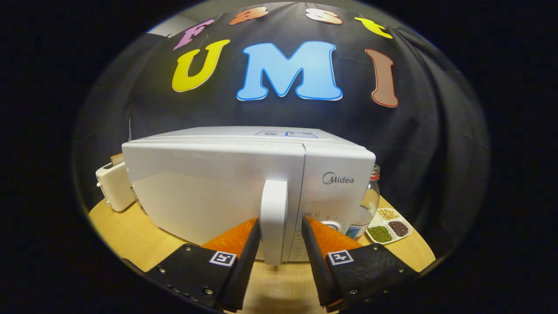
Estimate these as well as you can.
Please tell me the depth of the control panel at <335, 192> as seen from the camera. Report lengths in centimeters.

The control panel at <335, 192> sits about 12.1 centimeters away.

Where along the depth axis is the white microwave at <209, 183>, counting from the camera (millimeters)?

Approximately 123 millimeters.

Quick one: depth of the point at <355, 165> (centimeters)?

Looks like 11.1 centimeters.

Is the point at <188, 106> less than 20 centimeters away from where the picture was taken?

no

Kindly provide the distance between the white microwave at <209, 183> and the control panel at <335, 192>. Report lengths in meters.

Somewhere around 0.118 meters.

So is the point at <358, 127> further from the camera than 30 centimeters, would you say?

yes

